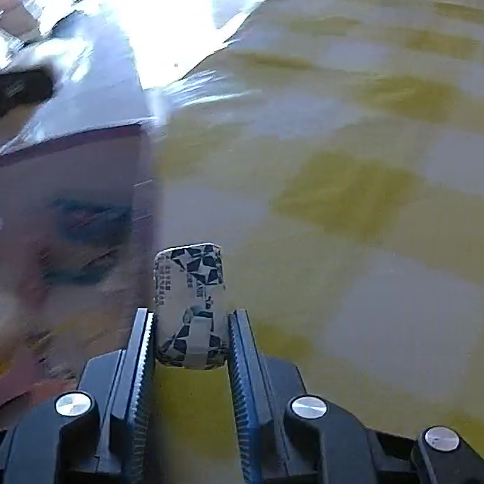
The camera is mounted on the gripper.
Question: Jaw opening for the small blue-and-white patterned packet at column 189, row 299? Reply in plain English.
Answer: 0.020 m, roughly.

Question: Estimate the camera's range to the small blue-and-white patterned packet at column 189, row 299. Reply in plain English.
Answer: 0.121 m.

